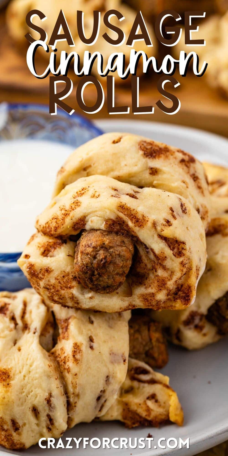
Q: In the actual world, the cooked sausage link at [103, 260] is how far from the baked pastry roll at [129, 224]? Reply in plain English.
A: They're about 1.8 cm apart.
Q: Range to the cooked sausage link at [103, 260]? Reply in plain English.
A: 28.4 cm, roughly.
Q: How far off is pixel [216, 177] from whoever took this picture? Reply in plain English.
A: Its depth is about 39.5 cm.
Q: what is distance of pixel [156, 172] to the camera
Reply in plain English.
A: Looks like 31.8 cm.
